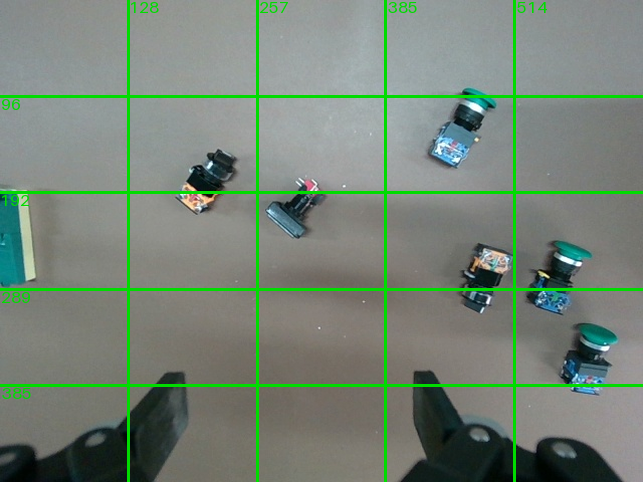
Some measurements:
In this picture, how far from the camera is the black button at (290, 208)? 44.9 centimetres
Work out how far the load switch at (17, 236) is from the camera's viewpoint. 49.0 centimetres
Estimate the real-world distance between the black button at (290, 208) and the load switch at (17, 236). 35.6 centimetres
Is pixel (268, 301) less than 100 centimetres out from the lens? yes
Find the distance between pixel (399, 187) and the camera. 45.3 centimetres
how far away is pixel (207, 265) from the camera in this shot 49.7 centimetres
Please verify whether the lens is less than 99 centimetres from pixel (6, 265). yes
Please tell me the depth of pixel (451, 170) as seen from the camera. 44.4 centimetres
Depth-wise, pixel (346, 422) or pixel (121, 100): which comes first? pixel (121, 100)
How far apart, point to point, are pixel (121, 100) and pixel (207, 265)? 22.3 centimetres
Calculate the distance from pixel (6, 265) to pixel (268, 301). 33.6 centimetres
